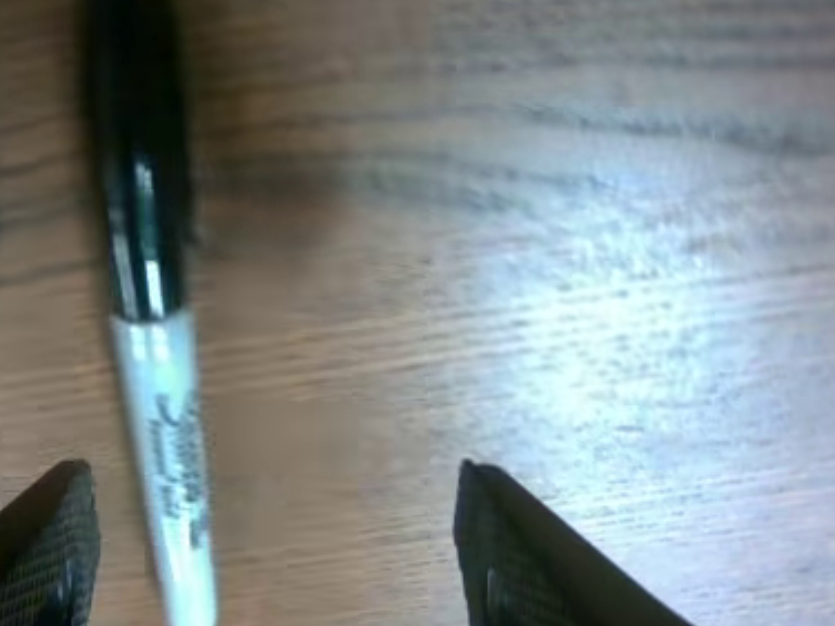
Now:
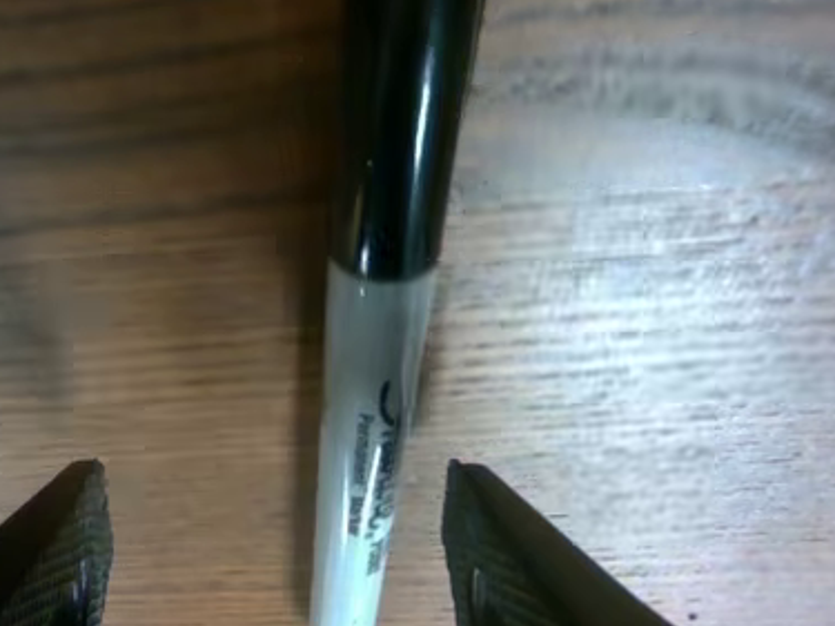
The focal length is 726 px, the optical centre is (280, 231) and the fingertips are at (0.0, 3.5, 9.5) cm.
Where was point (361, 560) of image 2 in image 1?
[185, 539]
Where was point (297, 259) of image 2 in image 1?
[102, 309]
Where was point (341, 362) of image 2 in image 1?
[136, 384]
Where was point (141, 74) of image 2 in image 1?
out of view
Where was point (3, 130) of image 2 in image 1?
out of view
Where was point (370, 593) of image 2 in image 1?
[201, 569]
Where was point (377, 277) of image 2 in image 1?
[144, 321]
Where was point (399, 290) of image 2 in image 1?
[162, 329]
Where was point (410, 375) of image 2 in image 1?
[183, 389]
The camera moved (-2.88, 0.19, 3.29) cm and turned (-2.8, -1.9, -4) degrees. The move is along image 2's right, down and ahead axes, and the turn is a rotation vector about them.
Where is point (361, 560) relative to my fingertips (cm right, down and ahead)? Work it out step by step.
Match in image 1: (185, 539)
Lens distortion: small
With the camera's turn undone = (185, 539) rotated by (2.8, 1.9, 4) degrees = (191, 490)
Shift in x = 191 - 361 = -170 px
Pixels from centre = 191 - 280 = -89 px
Depth = (focal length * move right - pixels from centre * move ahead) / shift = (726 * (-2.88) - (-89) * 3.29) / (-170) = (-2090.88 - (-292.81)) / (-170) = -1798.07 / (-170) = 10.6 cm
Right of the camera = (x - centre x) * depth / focal length = (361 - 280) * 10.6 / 726 = 1.2 cm
Down from the camera = (y - centre y) * depth / focal length = (560 - 231) * 10.6 / 726 = 4.8 cm
From the fingertips = (right, down, depth) - fingertips = (1.2, 4.8, 10.6) - (0.0, 3.5, 9.5) = (1.2, 1.3, 1.1) cm
Between the fingers? maybe
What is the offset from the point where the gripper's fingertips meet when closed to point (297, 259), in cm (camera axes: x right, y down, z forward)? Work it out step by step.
Match in image 1: (102, 309)
Lens distortion: small
With the camera's turn undone = (102, 309) rotated by (2.8, 1.9, 4) degrees = (124, 261)
Shift in x = 124 - 297 = -173 px
Pixels from centre = 124 - 280 = -156 px
Depth = (focal length * move right - pixels from centre * move ahead) / shift = (726 * (-2.88) - (-156) * 3.29) / (-173) = (-2090.88 - (-513.24)) / (-173) = -1577.64 / (-173) = 9.1 cm
Right of the camera = (x - centre x) * depth / focal length = (297 - 280) * 9.1 / 726 = 0.2 cm
Down from the camera = (y - centre y) * depth / focal length = (259 - 231) * 9.1 / 726 = 0.4 cm
From the fingertips = (right, down, depth) - fingertips = (0.2, 0.4, 9.1) - (0.0, 3.5, 9.5) = (0.2, -3.1, -0.4) cm
Between the fingers? no
